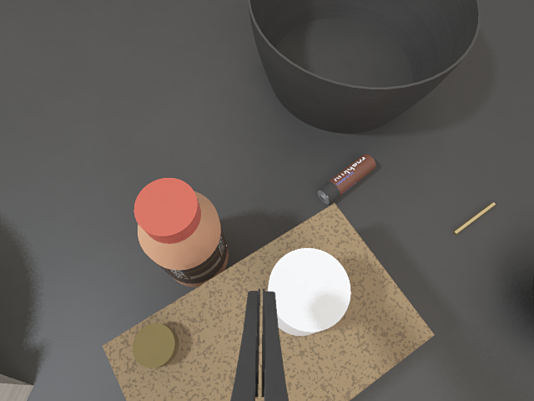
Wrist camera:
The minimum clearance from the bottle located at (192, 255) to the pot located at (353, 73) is 0.103 m.
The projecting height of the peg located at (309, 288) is 0.039 m.
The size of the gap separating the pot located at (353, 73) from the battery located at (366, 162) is 0.022 m.
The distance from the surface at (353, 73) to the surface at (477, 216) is 0.161 m.
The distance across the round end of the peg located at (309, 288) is 0.033 m.
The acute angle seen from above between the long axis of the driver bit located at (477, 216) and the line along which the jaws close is 35 deg.
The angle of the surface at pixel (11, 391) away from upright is 28 deg.
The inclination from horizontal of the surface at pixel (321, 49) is 0 deg.
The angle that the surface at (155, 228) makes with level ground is 0 deg.
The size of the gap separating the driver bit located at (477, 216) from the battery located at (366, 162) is 0.074 m.
